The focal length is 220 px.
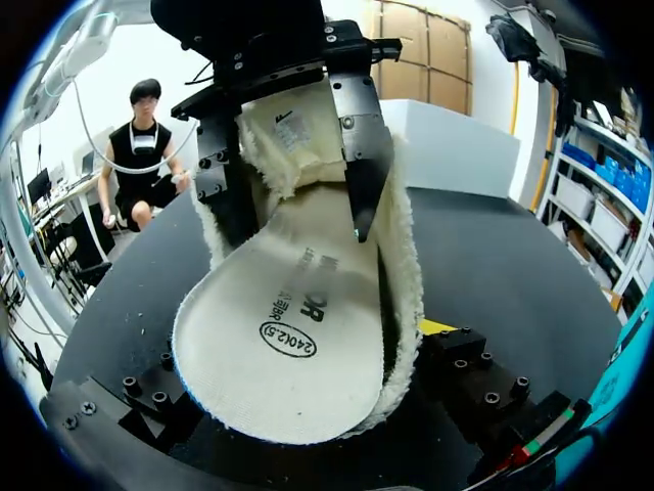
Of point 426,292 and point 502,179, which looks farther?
point 502,179

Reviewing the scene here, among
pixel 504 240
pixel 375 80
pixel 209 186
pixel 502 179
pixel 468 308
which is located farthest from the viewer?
pixel 375 80

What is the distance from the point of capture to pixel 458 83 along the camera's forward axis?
1011 mm

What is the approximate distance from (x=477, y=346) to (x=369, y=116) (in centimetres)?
11.0

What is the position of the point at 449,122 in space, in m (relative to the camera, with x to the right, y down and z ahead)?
(0.195, -0.191, 0.265)

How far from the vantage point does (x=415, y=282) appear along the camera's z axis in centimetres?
7.7

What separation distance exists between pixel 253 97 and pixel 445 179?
335mm

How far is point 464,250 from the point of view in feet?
0.620

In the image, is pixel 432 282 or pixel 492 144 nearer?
pixel 432 282

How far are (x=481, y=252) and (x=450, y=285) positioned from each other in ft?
0.265

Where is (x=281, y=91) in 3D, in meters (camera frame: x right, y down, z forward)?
(-0.027, -0.088, 0.103)

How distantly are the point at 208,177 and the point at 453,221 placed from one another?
263 mm

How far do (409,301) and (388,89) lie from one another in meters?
1.449

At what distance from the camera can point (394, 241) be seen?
0.084m

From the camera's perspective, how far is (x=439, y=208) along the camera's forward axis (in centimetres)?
27.0

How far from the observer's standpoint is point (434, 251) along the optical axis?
0.187 metres

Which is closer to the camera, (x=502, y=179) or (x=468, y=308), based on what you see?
(x=468, y=308)

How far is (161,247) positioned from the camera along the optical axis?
0.178m

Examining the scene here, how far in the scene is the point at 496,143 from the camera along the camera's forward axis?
0.925 ft

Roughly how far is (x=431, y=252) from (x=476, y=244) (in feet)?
0.230

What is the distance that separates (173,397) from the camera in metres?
0.070

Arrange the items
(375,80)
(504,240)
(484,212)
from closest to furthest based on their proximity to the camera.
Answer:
(504,240)
(484,212)
(375,80)

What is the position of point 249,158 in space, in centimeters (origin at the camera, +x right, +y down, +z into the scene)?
(-4.5, -4.9, 11.4)
